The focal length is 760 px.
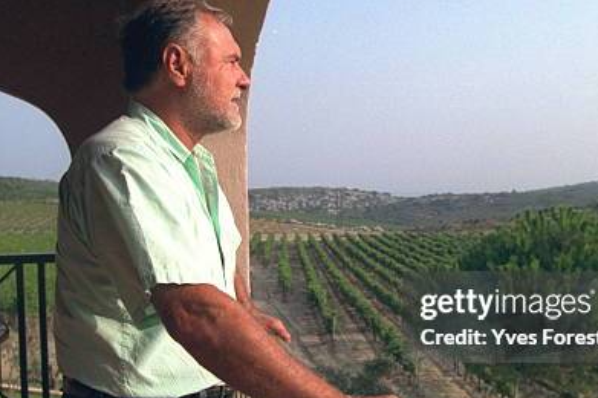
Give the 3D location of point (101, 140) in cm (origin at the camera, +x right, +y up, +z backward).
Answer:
(-23, 7, -89)

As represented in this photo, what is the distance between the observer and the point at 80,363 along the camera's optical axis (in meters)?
0.99

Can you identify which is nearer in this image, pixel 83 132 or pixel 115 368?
pixel 115 368

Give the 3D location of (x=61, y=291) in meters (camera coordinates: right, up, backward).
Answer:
(-0.31, -0.12, -1.00)

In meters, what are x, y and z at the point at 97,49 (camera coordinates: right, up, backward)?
(-1.08, 0.79, -4.08)

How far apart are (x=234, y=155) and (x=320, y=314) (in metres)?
42.9

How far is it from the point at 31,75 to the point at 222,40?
11.5ft

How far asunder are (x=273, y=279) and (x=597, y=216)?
68.6 feet

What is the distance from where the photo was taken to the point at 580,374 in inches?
1478

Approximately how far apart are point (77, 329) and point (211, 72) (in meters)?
0.38

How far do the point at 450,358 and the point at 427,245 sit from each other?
956cm

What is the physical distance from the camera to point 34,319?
35163mm

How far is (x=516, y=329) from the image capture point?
130 ft

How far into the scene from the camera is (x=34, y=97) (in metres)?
4.22

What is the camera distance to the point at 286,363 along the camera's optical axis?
0.74 m

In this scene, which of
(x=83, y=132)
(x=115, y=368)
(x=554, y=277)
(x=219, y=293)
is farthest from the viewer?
(x=554, y=277)

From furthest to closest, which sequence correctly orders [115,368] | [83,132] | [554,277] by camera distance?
[554,277] → [83,132] → [115,368]

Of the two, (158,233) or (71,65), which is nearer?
(158,233)

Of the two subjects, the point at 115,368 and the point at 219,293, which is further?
the point at 115,368

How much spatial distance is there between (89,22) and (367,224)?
177 feet

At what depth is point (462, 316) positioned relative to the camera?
146 ft

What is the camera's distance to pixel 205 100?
3.33 ft

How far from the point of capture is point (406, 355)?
43.3 m
